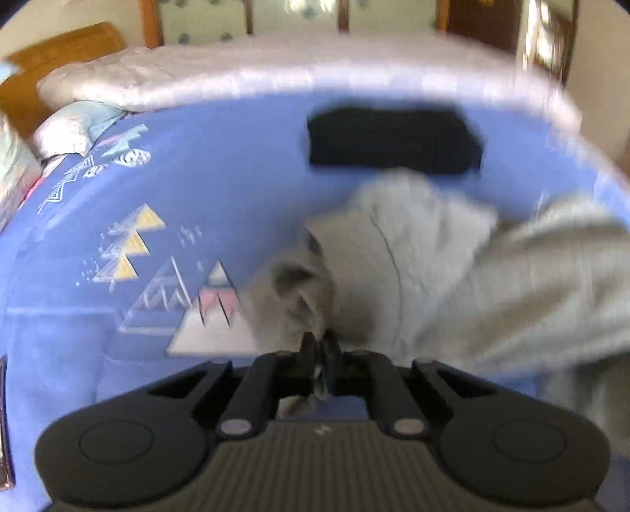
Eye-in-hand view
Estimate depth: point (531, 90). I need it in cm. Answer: Roughly 56.8 cm from the viewpoint.
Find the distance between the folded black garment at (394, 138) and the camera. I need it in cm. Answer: Somewhere near 36.1 cm.
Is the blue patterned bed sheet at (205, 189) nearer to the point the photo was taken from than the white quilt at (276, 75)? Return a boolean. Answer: True
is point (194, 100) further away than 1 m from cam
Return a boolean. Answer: False
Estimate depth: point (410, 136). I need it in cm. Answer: Point (410, 136) sits about 36.1 cm away.
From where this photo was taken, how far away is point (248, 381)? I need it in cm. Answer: Looks like 7.8 cm.
